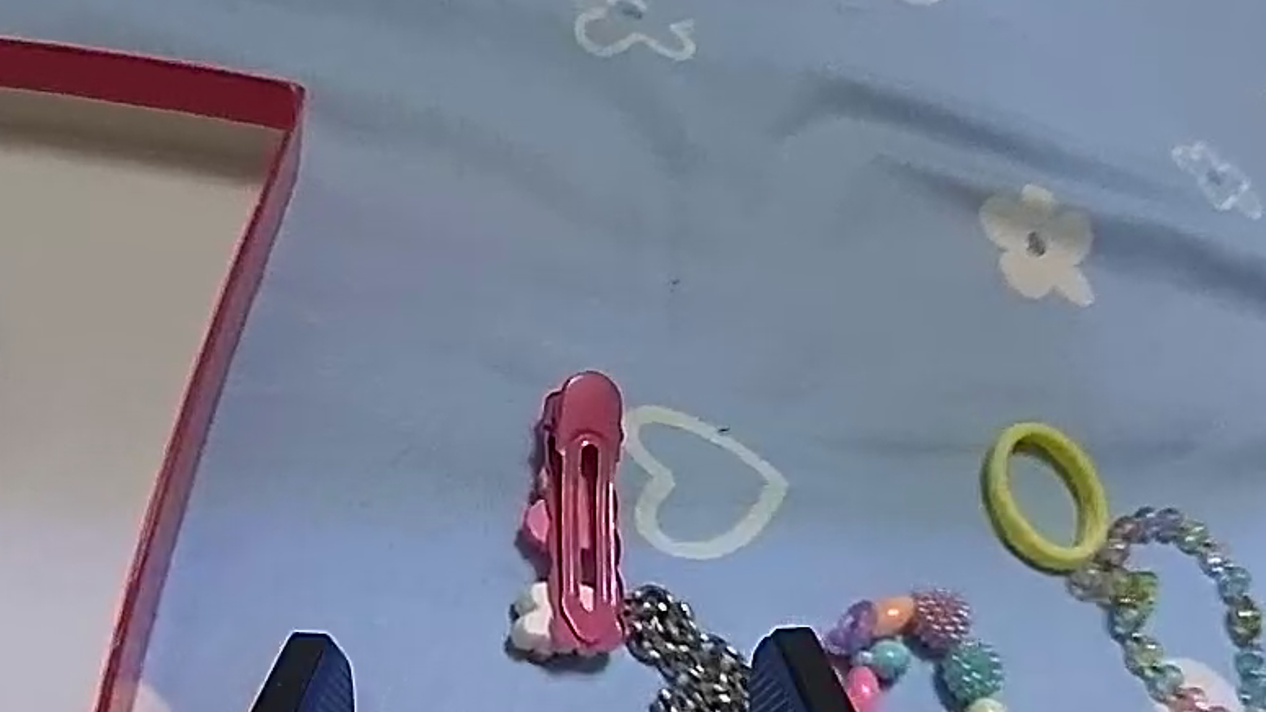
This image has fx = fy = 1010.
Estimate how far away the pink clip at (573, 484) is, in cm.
21.0
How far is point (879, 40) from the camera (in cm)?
32.0
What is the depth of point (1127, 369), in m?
0.264
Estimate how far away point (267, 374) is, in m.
0.211
